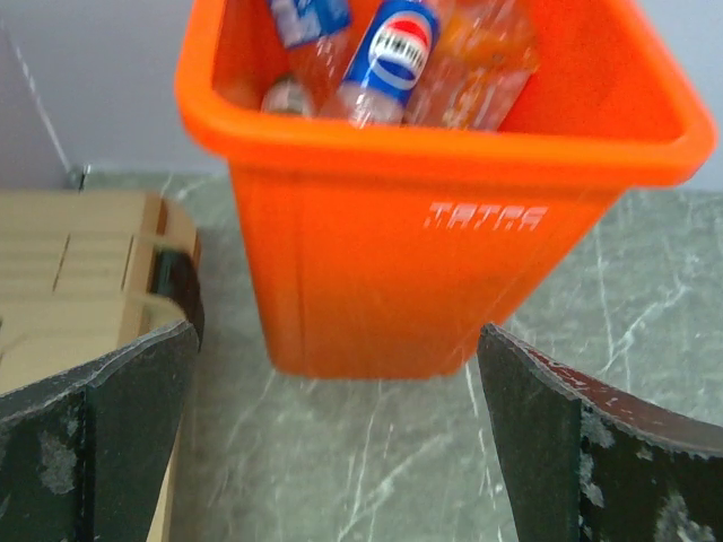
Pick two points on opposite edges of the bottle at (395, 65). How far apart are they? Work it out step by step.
True size ≈ 5.2 cm
Opposite edges: (357, 48), (419, 76)
Apparent size = √((419 − 357)² + (76 − 48)²) = 68 px
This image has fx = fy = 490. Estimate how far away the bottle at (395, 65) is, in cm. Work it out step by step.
Depth = focal length × true size ÷ apparent size = 490 × 5.2 ÷ 68 = 37.5 cm
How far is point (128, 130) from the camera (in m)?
0.665
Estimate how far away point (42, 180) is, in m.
0.639
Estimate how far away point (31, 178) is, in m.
0.610
